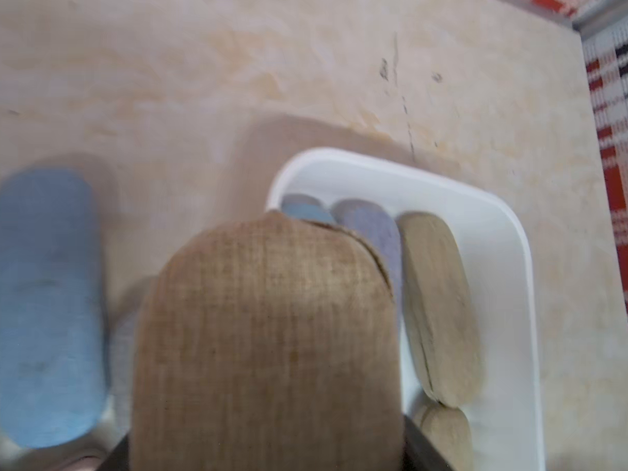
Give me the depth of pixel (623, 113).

Approximately 592mm

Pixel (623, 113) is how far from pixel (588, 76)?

Approximately 84mm

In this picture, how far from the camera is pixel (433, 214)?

Approximately 340mm

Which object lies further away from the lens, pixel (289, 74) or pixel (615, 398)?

Pixel (615, 398)

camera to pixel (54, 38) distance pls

Approximately 236mm

